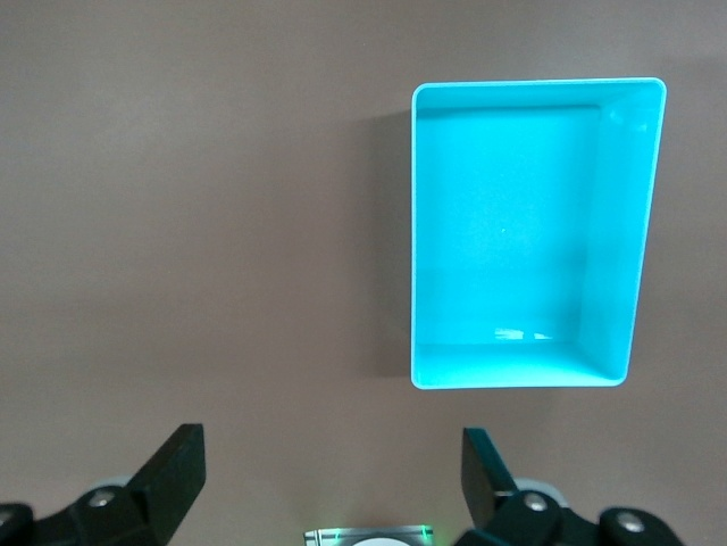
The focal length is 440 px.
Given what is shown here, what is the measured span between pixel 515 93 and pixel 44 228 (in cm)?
59.4

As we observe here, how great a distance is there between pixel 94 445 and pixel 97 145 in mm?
430

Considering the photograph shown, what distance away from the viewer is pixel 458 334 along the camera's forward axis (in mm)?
589

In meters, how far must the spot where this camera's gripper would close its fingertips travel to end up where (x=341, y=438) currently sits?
0.502

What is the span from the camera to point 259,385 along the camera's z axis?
61.3 centimetres

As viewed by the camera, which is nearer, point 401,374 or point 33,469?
point 401,374

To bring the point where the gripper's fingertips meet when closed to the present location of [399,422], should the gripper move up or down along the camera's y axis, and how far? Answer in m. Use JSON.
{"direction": "down", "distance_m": 0.150}

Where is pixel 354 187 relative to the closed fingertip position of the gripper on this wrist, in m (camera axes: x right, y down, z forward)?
(-0.003, -0.168, 0.380)

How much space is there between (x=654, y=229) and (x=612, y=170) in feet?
0.375

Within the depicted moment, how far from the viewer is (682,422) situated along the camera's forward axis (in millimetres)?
617

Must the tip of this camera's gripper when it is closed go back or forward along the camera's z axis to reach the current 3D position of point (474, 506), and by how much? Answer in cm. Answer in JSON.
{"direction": "back", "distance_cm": 3.3}

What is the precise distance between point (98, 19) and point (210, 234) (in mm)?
272

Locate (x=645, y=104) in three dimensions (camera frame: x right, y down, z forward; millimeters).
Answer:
(282, -172, 439)

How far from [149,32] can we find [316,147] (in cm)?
23.0

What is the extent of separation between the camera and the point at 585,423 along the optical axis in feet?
2.034

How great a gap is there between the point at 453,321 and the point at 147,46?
19.74 inches

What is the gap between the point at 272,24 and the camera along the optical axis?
49.9cm

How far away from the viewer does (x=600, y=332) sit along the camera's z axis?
0.533 m

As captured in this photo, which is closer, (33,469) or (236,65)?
(236,65)

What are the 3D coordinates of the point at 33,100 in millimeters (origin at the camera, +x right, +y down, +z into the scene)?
(-400, -209, 524)

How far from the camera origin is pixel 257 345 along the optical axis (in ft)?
1.964

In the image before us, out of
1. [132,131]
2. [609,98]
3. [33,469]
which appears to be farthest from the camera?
[33,469]

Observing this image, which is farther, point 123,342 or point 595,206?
point 123,342

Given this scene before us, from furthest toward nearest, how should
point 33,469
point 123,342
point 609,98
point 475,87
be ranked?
point 33,469 > point 123,342 > point 609,98 > point 475,87

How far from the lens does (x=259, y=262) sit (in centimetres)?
56.9

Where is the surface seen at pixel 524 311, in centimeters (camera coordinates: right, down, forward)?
(20.8, 4.8, 57.8)

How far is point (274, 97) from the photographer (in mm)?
519
